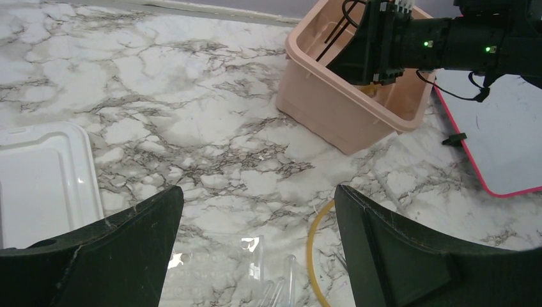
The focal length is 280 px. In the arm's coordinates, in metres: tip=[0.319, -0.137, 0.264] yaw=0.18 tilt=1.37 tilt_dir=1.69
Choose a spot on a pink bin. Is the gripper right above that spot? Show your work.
Pink bin: at (353, 118)
Spot straight below the gripper: (210, 258)
Offset right in the image ≈ 0.174 m
Offset up in the image ≈ 0.184 m
Image right, in the arm's axes = (cos(yaw), sin(yaw)) = (cos(0.18), sin(0.18)) = (0.984, 0.179)
Image up, in the arm's axes = (-sin(yaw), cos(yaw)) = (-0.179, 0.984)
Move = offset right × image right + offset up × image up = 0.174 × (0.984, 0.179) + 0.184 × (-0.179, 0.984) = (0.138, 0.212) m
Target = tip + move = (0.319, -0.137) + (0.138, 0.212) = (0.457, 0.075) m
Distance to move = √(0.138² + 0.212²) = 0.253 m
Lined up (within 0.02 m)? 0.253 ≥ 0.02, so no
